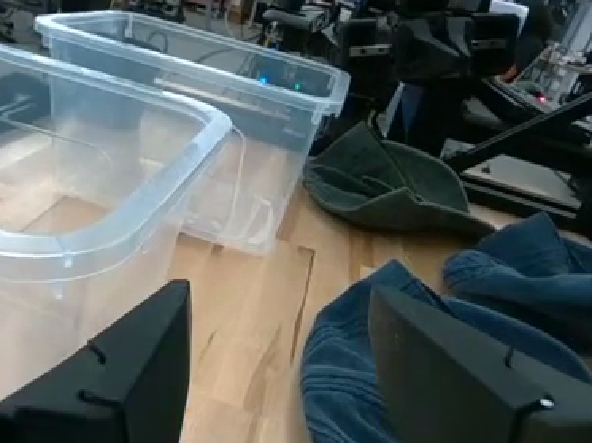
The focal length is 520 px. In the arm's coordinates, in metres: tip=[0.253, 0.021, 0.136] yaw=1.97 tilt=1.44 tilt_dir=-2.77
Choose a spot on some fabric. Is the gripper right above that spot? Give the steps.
Fabric: at (588, 307)
Spot straight below the gripper: below the image
Error right in the image ~ 0.291 m
Error up in the image ~ 0.229 m
Image right, in the arm's axes = (cos(yaw), sin(yaw)) = (cos(1.97), sin(1.97)) = (-0.389, 0.921)
Image up, in the arm's axes = (-sin(yaw), cos(yaw)) = (-0.921, -0.389)
Move = error right * image right + error up * image up = 0.291 * (-0.389, 0.921) + 0.229 * (-0.921, -0.389) = (-0.324, 0.179) m
New position = tip + move = (0.253, 0.021) + (-0.324, 0.179) = (-0.071, 0.200) m
Length of the move = sqrt((-0.324)**2 + 0.179**2) = 0.370 m
Lined up (within 0.02 m)? 0.370 >= 0.02, so no
